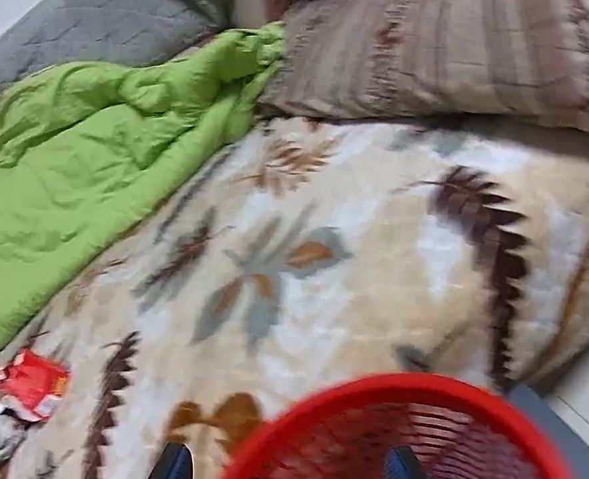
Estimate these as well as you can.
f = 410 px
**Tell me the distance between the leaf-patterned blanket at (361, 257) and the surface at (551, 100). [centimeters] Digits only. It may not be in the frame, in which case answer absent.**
21.0

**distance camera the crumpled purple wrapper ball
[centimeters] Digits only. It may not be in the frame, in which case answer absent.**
absent

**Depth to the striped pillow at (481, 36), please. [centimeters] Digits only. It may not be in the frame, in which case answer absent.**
31.5

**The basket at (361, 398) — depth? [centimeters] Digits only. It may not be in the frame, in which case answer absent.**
21.5

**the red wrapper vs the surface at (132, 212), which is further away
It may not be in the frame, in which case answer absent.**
surface at (132, 212)

